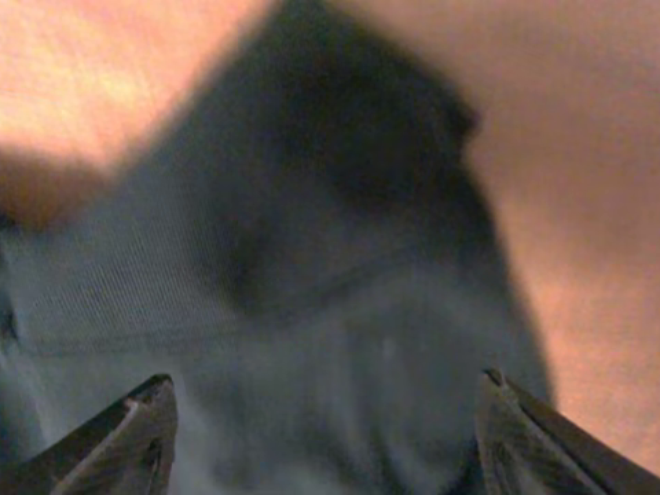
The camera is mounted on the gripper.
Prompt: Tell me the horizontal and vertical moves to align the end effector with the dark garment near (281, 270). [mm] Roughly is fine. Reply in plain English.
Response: It needs 13 millimetres left and 6 millimetres up.

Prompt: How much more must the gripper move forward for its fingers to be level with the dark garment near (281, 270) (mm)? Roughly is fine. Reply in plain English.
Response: 53 millimetres from the fingertips.

